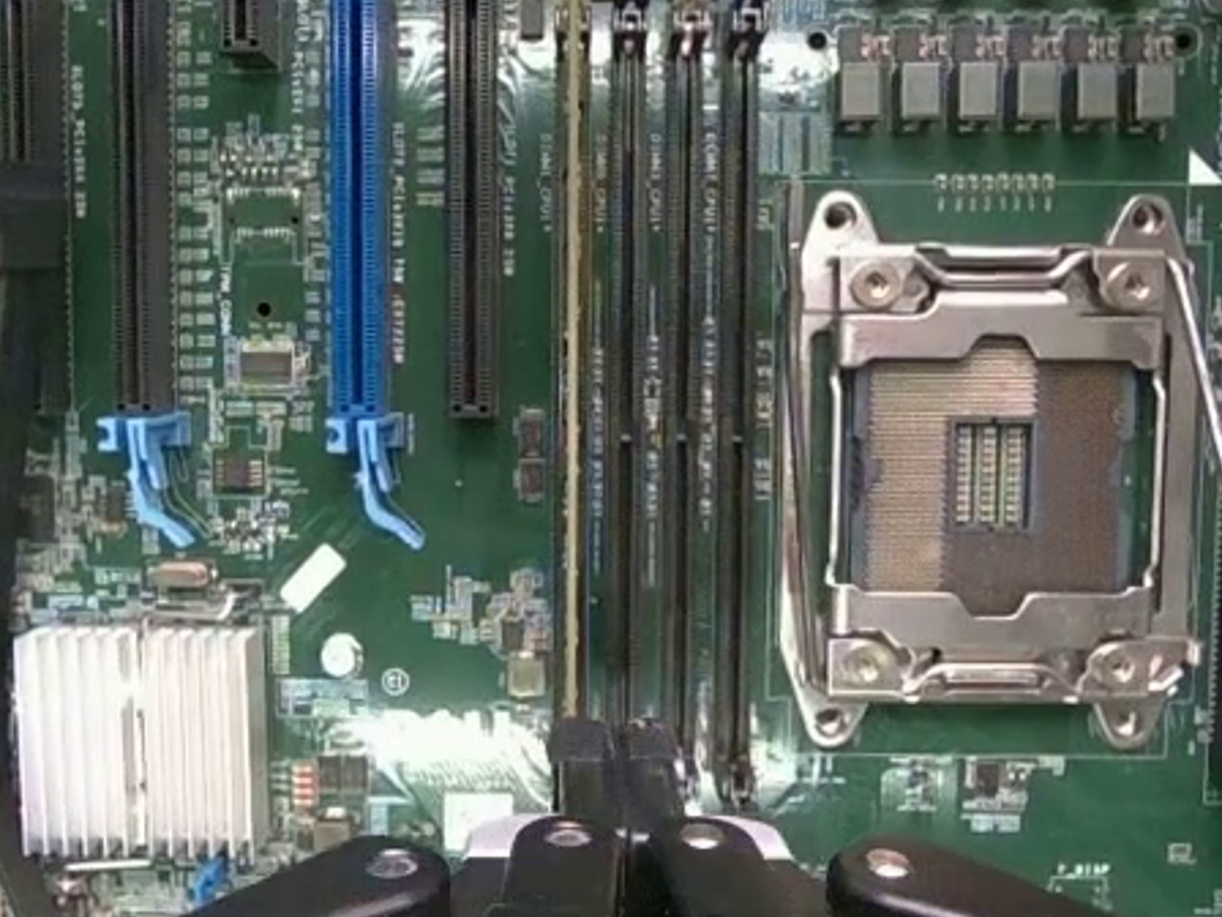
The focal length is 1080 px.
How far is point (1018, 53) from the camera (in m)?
0.19
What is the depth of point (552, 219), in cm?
19.8
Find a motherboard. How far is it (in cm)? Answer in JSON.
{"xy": [672, 241], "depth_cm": 19.7}
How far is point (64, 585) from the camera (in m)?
0.21
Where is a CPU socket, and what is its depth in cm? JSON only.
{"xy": [986, 438], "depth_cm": 19.7}
